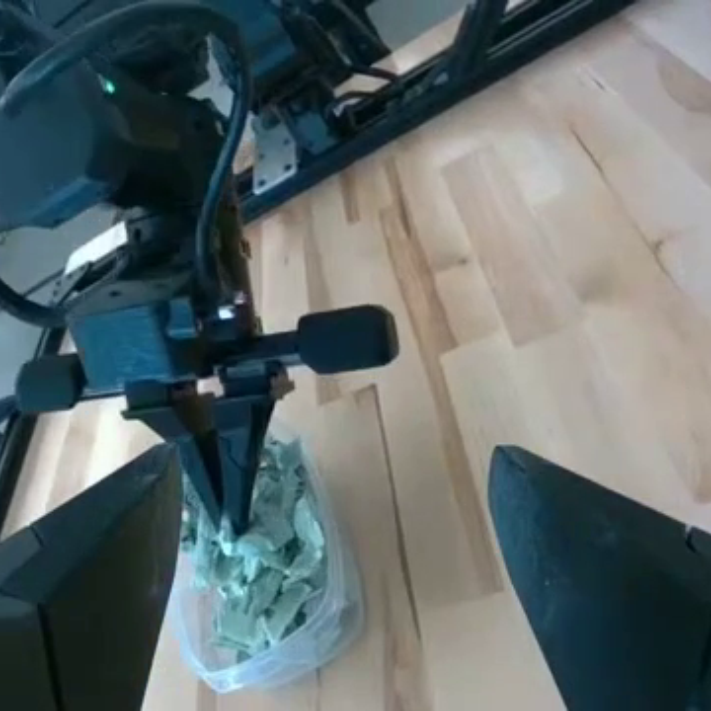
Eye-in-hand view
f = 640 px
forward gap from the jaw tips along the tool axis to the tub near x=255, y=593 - 0.14 m
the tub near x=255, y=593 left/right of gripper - Left
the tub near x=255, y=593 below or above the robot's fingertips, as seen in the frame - Below
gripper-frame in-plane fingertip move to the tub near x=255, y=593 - 0.02 m left, then 0.14 m down
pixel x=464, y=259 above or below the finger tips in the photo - Above
